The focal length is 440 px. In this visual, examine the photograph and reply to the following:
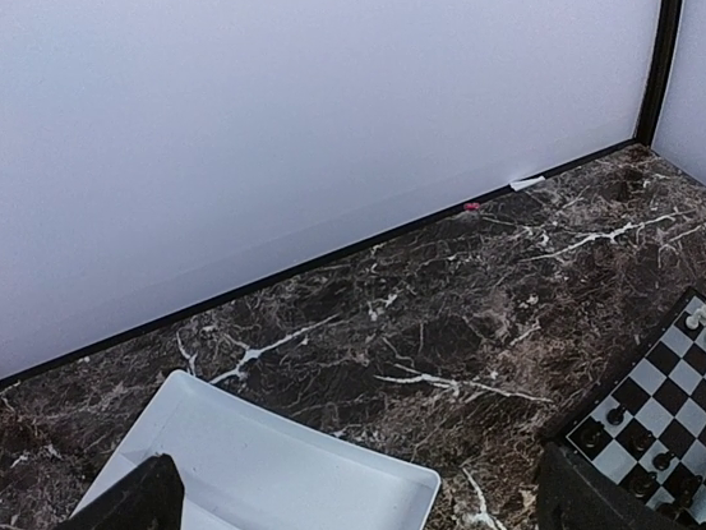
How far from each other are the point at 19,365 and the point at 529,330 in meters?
0.630

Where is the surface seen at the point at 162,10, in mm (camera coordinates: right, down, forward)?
(-167, -222, 315)

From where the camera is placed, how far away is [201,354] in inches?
17.73

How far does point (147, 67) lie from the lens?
34.0cm

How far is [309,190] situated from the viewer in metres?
0.501

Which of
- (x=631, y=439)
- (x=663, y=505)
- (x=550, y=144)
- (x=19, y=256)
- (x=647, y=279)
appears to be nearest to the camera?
(x=663, y=505)

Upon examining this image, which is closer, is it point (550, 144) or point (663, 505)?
point (663, 505)

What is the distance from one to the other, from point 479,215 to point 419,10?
275 mm

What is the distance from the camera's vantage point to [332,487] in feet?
1.091

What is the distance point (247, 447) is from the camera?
36.4cm

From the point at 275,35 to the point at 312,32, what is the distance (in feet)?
0.124

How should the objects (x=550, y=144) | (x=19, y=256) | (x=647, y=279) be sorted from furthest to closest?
(x=550, y=144) > (x=647, y=279) > (x=19, y=256)

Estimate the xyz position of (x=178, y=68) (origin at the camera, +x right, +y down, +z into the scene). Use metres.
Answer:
(-0.162, -0.180, 0.355)

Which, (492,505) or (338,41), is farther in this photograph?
(338,41)

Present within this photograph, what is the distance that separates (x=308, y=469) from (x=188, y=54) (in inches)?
15.09

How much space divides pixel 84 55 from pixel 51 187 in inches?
5.38

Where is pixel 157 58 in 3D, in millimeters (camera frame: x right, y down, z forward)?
(-177, -186, 339)

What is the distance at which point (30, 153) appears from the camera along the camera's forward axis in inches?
13.04

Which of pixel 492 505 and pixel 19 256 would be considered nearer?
pixel 492 505

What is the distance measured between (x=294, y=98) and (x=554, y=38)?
1.238 feet

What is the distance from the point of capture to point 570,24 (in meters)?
0.500

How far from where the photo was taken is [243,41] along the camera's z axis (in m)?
0.366

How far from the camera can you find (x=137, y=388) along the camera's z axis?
421mm
